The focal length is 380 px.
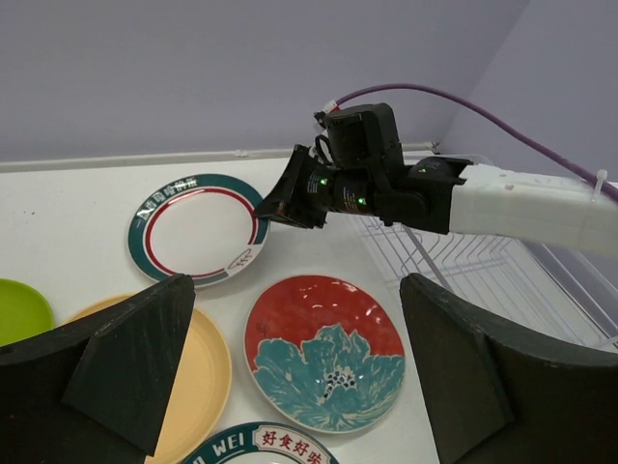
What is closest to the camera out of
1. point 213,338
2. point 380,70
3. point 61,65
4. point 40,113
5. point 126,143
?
point 213,338

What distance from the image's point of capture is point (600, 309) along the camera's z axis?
2.308ft

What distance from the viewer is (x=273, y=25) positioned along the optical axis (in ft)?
1.947

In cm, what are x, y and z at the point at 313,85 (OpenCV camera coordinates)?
(0.3, -28.6, 70.9)

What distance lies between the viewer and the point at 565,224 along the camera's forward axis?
32.4cm

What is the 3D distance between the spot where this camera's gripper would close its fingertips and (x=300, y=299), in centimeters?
37.8

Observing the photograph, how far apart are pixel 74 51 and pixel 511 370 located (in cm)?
63.2

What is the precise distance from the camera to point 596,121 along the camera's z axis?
686 mm

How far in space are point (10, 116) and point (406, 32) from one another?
2.181ft

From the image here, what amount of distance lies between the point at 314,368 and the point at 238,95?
474 mm

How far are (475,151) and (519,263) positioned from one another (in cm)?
31.7

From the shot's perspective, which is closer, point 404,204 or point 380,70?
point 404,204

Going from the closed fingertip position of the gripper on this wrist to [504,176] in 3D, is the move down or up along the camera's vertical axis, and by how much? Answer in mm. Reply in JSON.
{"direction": "up", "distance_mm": 74}

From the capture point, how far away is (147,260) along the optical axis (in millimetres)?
501

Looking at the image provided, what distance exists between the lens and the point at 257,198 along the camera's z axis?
63.5 cm

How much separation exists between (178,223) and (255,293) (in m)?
0.163

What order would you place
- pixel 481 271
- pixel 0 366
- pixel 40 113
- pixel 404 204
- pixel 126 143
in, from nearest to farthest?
pixel 0 366 → pixel 404 204 → pixel 40 113 → pixel 126 143 → pixel 481 271

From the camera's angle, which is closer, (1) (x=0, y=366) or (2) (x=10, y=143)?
(1) (x=0, y=366)

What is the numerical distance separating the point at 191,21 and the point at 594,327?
2.771 ft

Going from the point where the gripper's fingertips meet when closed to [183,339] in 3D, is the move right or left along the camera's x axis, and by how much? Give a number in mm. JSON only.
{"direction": "left", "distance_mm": 42}

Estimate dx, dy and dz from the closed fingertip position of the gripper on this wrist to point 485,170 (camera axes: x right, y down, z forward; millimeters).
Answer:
(176, -82, 220)

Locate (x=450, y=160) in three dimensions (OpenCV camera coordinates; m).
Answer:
(0.146, -0.081, 0.397)

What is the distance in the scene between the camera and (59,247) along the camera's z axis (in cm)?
48.6

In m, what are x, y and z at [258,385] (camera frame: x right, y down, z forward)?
(-0.059, 0.163, 0.417)

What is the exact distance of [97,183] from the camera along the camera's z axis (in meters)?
0.577

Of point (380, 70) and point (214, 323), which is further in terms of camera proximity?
point (380, 70)

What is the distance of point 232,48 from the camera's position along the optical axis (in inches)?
23.37
